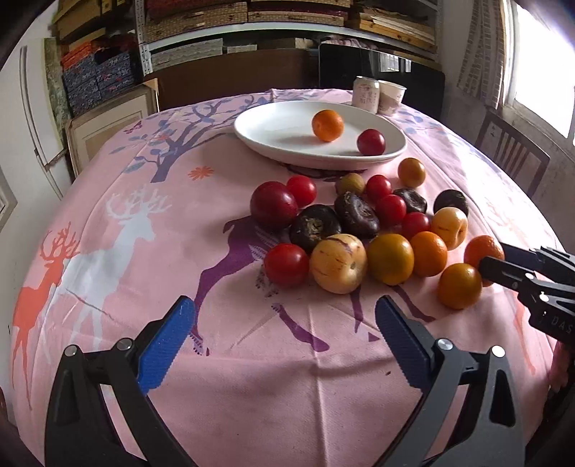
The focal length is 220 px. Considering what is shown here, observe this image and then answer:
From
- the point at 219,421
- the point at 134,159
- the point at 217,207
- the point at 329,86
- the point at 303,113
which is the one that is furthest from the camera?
the point at 329,86

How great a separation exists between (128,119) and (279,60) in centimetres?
84.6

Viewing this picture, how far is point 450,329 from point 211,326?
0.571ft

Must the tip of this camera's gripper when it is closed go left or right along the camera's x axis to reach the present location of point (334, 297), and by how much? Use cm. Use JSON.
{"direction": "right", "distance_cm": 3.5}

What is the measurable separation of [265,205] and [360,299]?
3.97 inches

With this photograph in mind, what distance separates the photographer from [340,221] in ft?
0.562

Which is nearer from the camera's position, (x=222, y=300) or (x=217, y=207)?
(x=222, y=300)

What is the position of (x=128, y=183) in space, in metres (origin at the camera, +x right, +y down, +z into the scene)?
(-0.219, -0.075, 0.249)

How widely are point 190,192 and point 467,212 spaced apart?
0.297m

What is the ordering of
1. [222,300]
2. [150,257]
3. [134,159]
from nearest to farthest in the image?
[222,300]
[150,257]
[134,159]

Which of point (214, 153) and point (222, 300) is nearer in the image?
point (222, 300)

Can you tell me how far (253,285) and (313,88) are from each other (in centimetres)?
122.6

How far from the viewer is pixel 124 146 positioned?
35.1 centimetres

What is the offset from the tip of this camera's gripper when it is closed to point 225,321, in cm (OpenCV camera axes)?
(-3.9, 2.2, 0.6)

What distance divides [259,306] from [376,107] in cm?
50.6

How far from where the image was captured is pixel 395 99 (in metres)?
0.400

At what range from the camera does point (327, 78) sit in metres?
0.930

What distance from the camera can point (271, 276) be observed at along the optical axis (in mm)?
144

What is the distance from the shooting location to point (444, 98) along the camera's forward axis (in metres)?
1.055

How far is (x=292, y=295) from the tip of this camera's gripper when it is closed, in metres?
0.022

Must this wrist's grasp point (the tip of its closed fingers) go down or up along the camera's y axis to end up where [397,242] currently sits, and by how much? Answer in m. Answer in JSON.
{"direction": "up", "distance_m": 0.031}

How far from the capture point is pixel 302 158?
21.8cm

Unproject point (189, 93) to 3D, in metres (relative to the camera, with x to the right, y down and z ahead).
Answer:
(-0.498, -0.745, 0.899)

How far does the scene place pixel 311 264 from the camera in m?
0.143

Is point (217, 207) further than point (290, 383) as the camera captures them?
Yes

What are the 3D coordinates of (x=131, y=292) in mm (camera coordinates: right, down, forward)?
(-126, 46, 146)

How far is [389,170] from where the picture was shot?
0.864 ft
